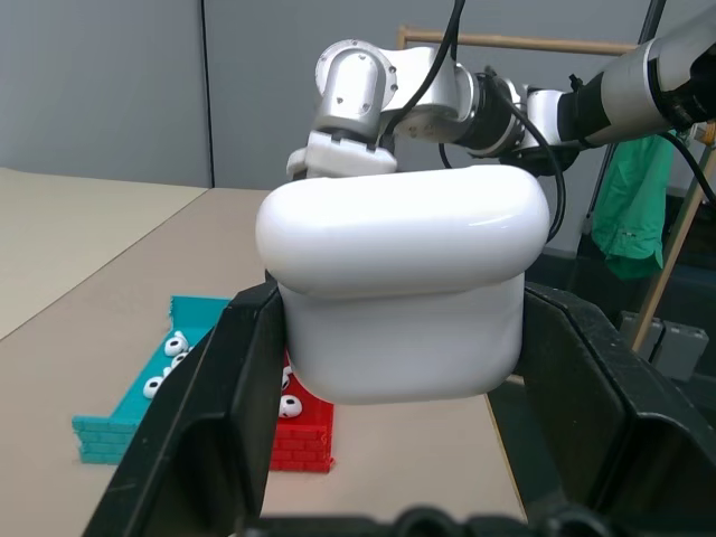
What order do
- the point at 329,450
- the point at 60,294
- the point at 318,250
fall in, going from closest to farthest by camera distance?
the point at 318,250, the point at 329,450, the point at 60,294

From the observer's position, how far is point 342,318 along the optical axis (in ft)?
0.29

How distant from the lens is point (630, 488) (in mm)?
62

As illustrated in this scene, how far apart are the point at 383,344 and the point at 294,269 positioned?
0.083 feet

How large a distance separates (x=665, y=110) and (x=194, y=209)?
62.4 cm

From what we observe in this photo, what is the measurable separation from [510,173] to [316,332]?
0.05 m

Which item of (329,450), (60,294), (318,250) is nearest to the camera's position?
(318,250)

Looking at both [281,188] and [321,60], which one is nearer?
[281,188]

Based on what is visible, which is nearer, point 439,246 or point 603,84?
point 439,246

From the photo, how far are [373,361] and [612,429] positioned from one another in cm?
4.4

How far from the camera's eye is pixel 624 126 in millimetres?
349

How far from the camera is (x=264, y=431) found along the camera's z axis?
2.98 inches

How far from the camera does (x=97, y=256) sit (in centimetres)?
51.9

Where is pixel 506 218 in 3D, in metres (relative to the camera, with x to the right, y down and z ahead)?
(0.025, -0.009, 0.074)

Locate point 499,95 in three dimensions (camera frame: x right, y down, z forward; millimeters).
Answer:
(120, -149, 373)

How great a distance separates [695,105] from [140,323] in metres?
0.47

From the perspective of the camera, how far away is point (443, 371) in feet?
0.30

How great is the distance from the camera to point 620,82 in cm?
33.8

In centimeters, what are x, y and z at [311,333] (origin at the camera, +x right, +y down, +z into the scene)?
(-0.9, 1.3, 8.9)

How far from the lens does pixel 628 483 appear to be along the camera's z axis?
0.205ft

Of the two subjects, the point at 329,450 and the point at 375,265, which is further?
the point at 329,450

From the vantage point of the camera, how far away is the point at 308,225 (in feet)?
0.25
